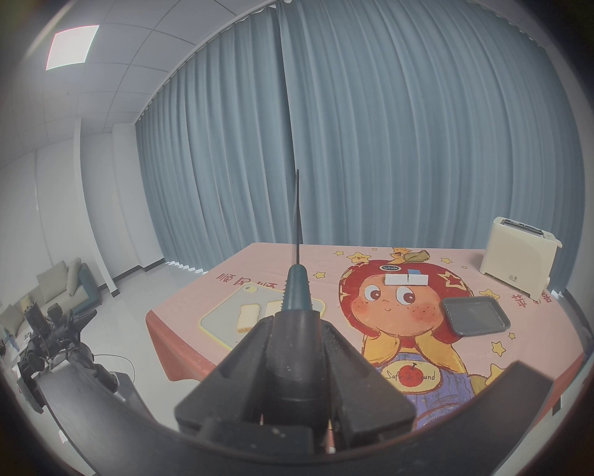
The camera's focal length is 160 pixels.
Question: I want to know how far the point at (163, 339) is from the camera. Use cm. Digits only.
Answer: 27.3

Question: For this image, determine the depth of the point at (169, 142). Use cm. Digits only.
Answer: 155.5

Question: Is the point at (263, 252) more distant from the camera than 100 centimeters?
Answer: No.

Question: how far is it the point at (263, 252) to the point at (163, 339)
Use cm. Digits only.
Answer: 48.6

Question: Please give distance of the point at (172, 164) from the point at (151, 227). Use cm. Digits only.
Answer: 165.0

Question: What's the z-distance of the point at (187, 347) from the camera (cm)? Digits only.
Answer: 25.7

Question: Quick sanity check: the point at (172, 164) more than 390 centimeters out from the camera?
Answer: No.

